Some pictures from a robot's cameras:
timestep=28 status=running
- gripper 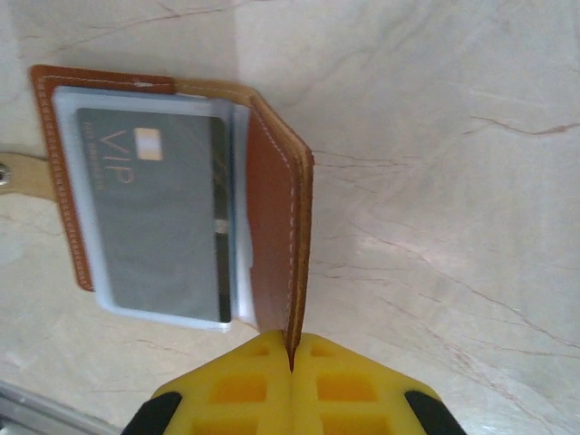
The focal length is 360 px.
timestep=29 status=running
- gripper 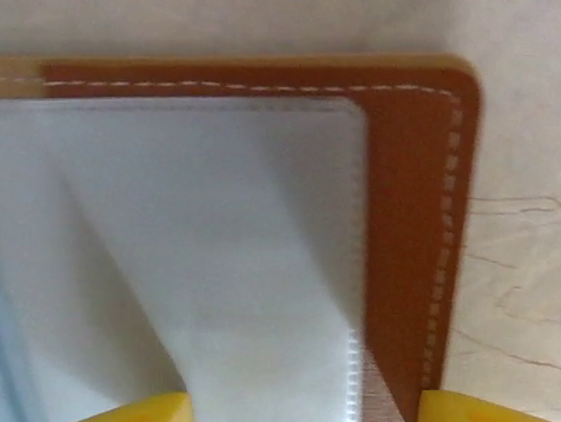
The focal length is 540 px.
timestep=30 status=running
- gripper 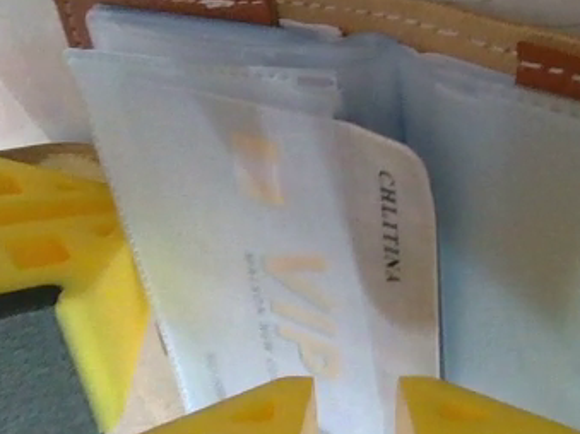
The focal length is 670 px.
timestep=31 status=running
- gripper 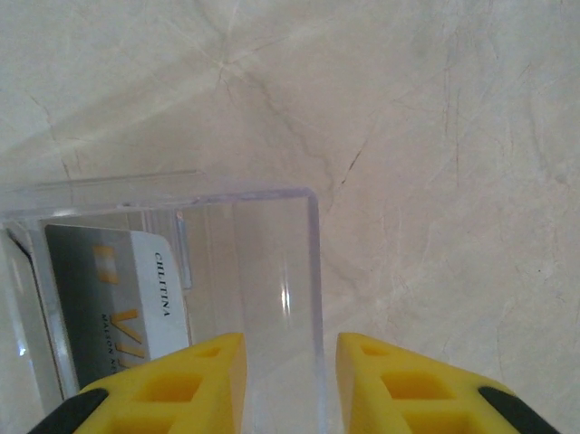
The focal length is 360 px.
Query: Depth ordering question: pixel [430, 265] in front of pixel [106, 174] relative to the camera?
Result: No
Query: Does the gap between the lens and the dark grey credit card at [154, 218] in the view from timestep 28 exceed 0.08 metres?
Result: Yes
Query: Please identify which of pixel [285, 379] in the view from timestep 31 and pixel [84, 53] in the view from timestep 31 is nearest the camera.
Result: pixel [84, 53] in the view from timestep 31
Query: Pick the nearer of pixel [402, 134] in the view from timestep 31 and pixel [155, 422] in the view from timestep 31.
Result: pixel [155, 422] in the view from timestep 31
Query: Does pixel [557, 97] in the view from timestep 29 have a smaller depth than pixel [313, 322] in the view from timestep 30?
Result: Yes
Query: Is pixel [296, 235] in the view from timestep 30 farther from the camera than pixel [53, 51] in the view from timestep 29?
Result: Yes
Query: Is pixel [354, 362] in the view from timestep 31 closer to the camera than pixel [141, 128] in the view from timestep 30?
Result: Yes
